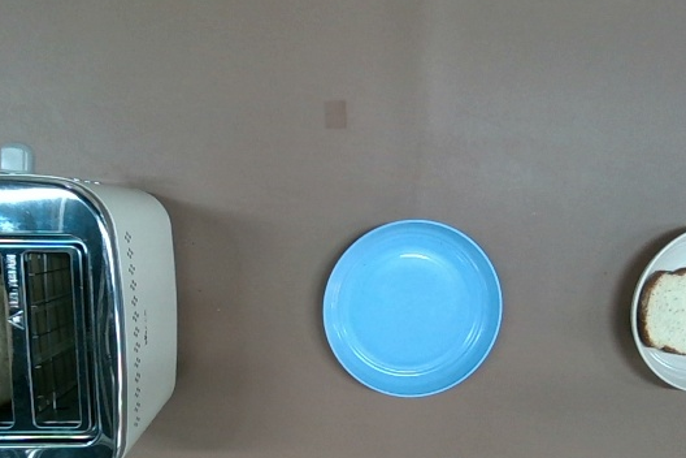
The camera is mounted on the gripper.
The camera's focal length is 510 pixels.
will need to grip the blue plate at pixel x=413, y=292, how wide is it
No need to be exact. Probably around 0.20 m.
